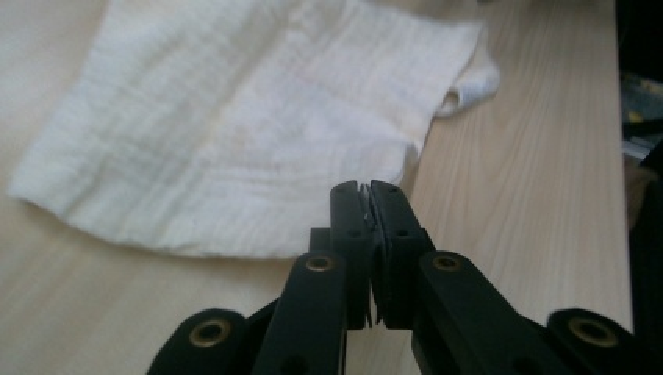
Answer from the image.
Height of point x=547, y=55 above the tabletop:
0 millimetres.
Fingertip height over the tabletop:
32 millimetres.
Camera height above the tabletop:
132 millimetres.
